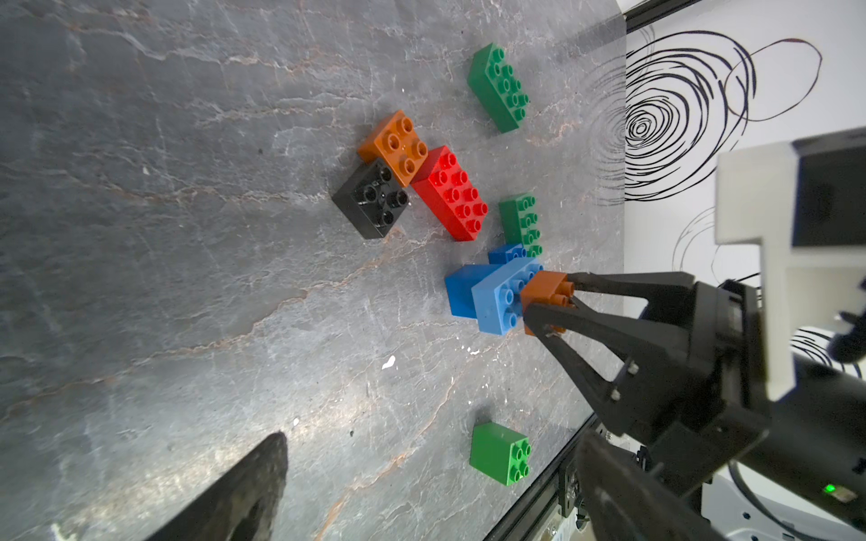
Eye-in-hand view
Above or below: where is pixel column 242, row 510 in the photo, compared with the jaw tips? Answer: Below.
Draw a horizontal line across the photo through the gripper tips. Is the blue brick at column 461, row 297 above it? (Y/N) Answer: Y.
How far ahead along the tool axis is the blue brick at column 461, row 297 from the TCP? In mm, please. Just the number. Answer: 141
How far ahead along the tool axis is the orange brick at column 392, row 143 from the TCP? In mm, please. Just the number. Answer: 131
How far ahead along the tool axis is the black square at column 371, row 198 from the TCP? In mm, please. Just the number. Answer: 106
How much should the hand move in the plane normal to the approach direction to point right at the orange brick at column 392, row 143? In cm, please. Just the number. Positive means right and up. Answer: [-2.2, 7.1]
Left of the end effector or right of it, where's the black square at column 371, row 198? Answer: left
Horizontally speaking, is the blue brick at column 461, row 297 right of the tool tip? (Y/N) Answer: Y.
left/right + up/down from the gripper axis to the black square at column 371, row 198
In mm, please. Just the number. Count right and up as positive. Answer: [-33, 47]
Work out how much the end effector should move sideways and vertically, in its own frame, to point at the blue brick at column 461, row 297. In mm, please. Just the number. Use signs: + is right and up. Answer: [25, -35]
